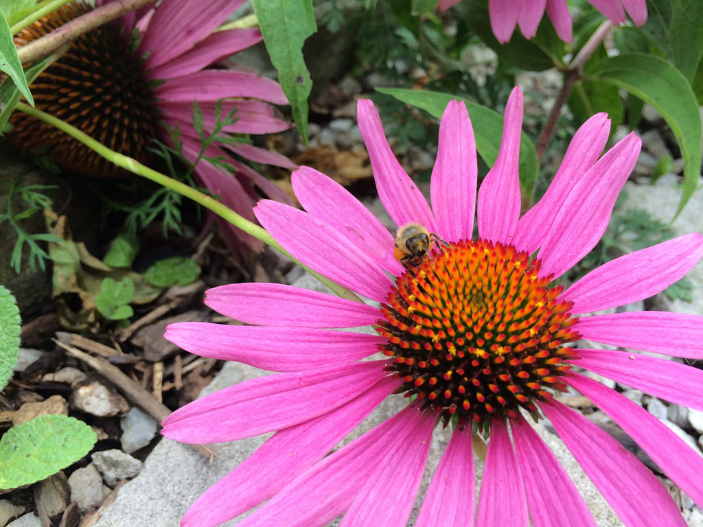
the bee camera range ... 16cm.
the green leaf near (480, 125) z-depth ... 19cm.
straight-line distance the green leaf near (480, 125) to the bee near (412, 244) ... 5cm.
